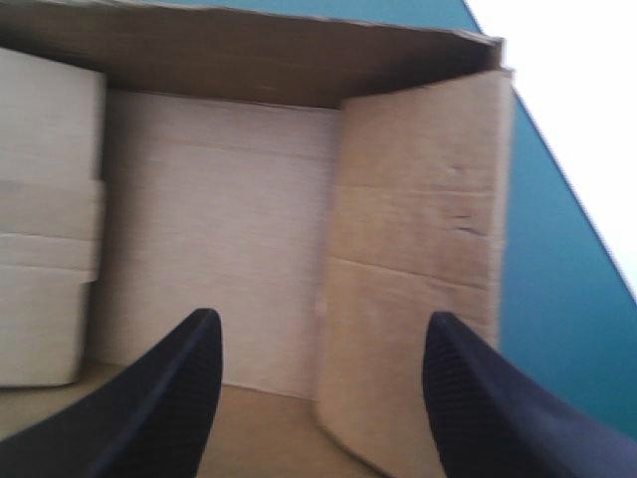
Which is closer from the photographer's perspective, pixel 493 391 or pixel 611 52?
pixel 493 391

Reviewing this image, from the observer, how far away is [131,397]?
3.13 inches

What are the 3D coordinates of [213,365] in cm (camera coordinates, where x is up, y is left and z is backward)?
(-3.4, 2.4, -11.3)

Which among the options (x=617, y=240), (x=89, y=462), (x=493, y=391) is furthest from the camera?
(x=617, y=240)

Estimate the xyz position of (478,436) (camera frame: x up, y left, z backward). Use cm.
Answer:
(-3.9, -2.8, -8.7)

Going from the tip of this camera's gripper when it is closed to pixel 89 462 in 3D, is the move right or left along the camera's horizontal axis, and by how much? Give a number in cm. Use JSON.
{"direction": "left", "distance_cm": 2.9}

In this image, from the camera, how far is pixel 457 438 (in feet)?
0.322

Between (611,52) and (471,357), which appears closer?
(471,357)

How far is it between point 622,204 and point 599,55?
9.2 centimetres

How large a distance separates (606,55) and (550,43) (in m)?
0.033

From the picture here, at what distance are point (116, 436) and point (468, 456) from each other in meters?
0.062

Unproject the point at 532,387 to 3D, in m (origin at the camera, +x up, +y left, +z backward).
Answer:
(-0.030, -0.037, -0.085)

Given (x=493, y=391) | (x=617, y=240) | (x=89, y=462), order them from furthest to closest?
(x=617, y=240)
(x=493, y=391)
(x=89, y=462)

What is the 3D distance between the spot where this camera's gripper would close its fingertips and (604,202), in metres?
0.253

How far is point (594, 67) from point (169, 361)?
313mm

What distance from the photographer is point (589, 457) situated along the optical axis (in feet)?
0.212

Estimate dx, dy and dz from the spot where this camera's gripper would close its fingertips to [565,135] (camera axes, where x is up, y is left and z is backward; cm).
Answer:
(8.2, -15.2, -18.4)

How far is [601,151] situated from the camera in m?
0.303

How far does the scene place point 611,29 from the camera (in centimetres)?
30.2

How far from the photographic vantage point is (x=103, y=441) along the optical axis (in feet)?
0.218

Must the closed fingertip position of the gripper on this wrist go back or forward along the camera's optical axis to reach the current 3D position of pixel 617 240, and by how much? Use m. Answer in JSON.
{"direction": "forward", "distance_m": 0.178}

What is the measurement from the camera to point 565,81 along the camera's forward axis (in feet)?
1.007

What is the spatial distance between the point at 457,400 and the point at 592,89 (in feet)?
0.904

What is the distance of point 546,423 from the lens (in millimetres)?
74

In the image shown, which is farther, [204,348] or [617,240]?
[617,240]

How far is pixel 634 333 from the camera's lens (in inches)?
11.24
